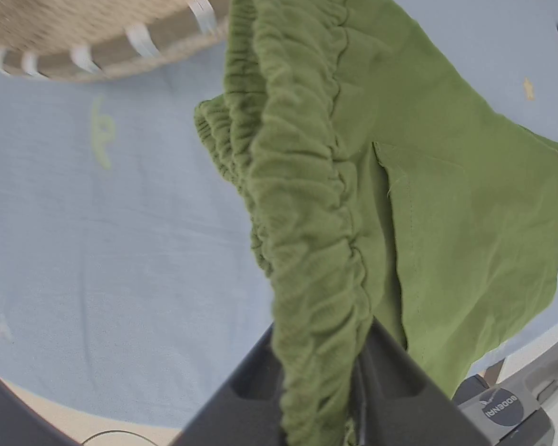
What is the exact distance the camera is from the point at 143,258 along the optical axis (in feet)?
0.585

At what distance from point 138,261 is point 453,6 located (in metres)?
0.412

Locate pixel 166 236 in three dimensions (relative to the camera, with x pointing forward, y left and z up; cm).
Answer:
(17.8, 8.2, -1.1)

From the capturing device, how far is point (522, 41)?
0.192 m

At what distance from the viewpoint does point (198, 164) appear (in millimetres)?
171

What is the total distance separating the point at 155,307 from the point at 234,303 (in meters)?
0.062

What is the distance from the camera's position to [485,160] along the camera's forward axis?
190mm

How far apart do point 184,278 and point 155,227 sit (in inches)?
1.69

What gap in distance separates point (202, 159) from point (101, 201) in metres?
0.083

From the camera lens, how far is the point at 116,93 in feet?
0.502

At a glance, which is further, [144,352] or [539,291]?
[539,291]

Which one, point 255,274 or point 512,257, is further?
point 512,257

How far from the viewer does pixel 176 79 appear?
15.6 centimetres

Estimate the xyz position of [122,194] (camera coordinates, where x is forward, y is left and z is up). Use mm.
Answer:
(168, 114, 17)

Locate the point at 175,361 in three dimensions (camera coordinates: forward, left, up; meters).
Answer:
(0.196, 0.089, -0.117)

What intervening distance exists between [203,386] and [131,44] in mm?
249

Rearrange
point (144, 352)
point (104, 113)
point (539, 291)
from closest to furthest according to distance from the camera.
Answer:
point (104, 113), point (144, 352), point (539, 291)

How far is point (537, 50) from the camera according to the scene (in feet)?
0.652

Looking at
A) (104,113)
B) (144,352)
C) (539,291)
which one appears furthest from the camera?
(539,291)

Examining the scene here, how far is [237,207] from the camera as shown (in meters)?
0.180

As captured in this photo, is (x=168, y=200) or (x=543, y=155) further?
(x=543, y=155)

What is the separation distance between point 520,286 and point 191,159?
399mm

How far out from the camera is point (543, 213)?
22.3 cm
